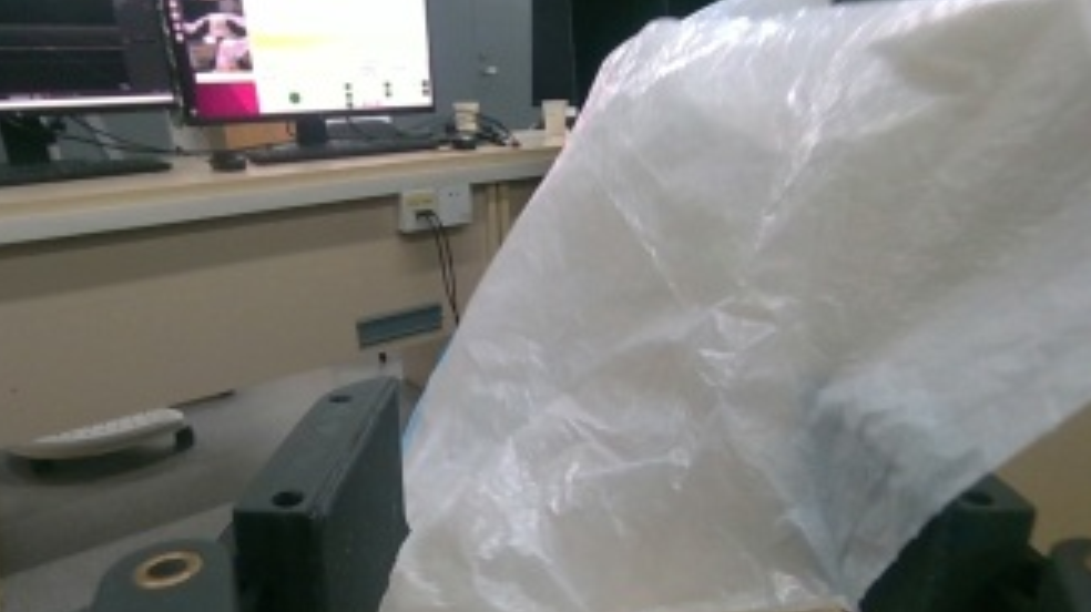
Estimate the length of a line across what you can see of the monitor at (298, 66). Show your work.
Real size ≈ 57.7 cm
Endpoints: (177, 66), (430, 66)
Size in the image = 430 − 177 = 253 px
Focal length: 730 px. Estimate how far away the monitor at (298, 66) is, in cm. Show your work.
Depth = focal length × real size ÷ size in the image = 730 × 57.7 ÷ 253 = 166.5 cm
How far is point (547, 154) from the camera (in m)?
1.67
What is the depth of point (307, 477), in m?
0.08
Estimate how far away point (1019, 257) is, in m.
0.08
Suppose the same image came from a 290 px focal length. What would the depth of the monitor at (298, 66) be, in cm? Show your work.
Depth = focal length × real size ÷ size in the image = 290 × 57.7 ÷ 253 = 66.1 cm
